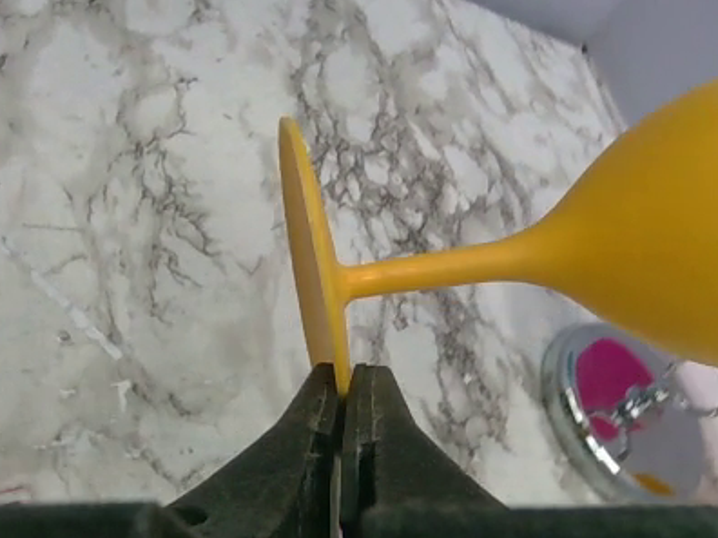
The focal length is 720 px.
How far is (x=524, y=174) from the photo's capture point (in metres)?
0.644

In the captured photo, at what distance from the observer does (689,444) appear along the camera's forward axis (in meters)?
0.515

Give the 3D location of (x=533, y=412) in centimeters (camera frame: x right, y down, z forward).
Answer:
(12.0, 9.8, 48.4)

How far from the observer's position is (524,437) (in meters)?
0.468

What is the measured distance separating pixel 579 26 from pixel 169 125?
0.613 m

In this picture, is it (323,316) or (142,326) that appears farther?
(142,326)

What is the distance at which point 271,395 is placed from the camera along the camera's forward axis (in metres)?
0.393

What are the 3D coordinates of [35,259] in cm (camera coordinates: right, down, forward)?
(-16.5, -0.4, 37.0)

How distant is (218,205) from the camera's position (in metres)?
0.449

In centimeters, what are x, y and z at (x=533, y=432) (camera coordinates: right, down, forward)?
(11.8, 11.0, 47.5)

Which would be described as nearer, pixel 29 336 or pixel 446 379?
pixel 29 336

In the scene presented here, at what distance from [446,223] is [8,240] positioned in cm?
30.7

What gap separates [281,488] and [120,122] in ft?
1.333

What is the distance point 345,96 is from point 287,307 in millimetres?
217

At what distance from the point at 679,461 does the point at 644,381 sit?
6.1 centimetres

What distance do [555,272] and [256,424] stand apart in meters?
0.255

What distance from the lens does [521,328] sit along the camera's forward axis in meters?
0.526

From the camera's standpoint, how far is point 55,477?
1.040 feet

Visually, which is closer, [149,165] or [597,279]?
[597,279]

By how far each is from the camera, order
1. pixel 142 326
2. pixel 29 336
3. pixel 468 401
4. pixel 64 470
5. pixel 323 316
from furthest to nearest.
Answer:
pixel 468 401 → pixel 142 326 → pixel 29 336 → pixel 64 470 → pixel 323 316

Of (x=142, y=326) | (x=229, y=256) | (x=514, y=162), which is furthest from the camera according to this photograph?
(x=514, y=162)

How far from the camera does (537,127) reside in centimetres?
70.2

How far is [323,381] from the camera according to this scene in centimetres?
12.9
